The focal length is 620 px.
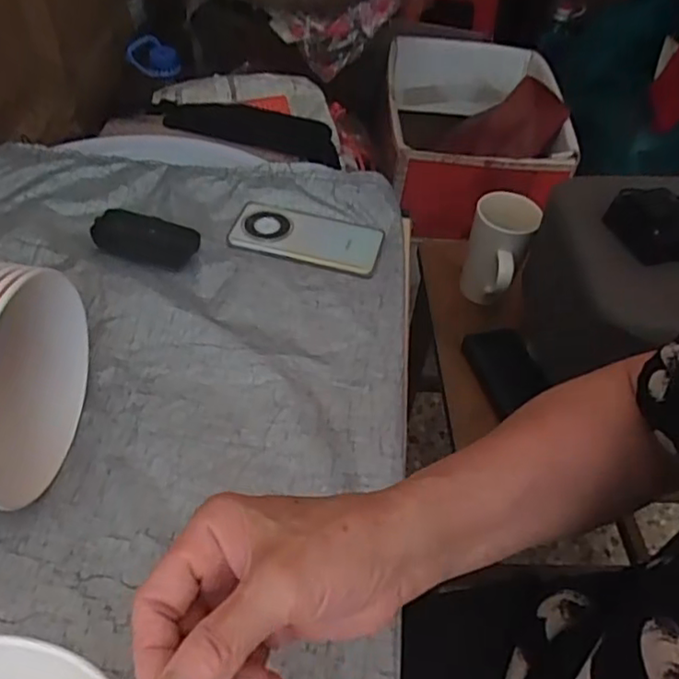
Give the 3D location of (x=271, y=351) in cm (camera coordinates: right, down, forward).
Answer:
(-6.2, 1.1, 56.3)

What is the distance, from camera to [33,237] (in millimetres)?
627

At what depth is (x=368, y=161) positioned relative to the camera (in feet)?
3.799

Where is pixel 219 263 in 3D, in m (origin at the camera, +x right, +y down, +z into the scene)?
(-0.125, -0.079, 0.642)

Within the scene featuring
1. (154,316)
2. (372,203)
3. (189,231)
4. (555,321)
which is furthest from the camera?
(555,321)

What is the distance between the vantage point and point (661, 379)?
365 millimetres

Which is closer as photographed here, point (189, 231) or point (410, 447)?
point (189, 231)

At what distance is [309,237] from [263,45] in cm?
75.1

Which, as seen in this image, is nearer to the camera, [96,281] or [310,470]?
[310,470]

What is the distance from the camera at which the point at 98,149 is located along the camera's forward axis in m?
0.779

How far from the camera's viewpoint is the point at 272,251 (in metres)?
0.659

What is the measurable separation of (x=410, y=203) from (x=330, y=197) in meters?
0.662

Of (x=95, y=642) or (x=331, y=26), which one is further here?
(x=331, y=26)

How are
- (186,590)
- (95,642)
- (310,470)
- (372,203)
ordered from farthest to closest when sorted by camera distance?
(372,203) > (310,470) > (95,642) > (186,590)

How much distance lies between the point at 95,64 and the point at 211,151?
1.731ft

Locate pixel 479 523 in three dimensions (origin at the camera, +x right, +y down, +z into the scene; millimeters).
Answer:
(69, 91, 313)

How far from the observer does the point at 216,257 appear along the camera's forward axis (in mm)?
648

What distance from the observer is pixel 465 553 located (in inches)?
12.34

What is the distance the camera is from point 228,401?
20.75 inches

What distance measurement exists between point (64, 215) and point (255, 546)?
1.706 ft

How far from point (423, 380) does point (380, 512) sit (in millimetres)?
971

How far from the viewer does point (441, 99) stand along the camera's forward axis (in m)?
1.621

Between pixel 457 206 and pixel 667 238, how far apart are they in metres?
0.737
